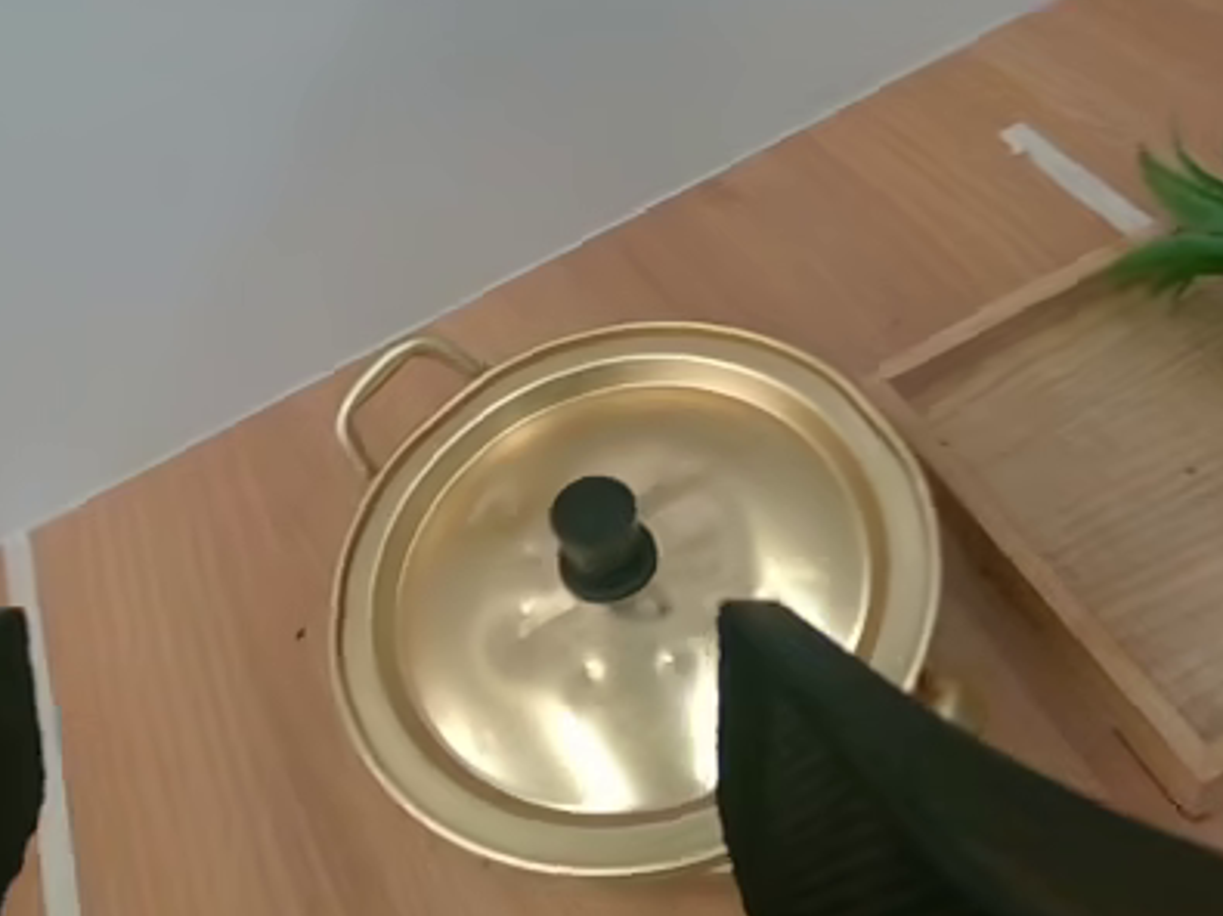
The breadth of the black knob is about 2.5cm.
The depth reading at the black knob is 30.8cm.
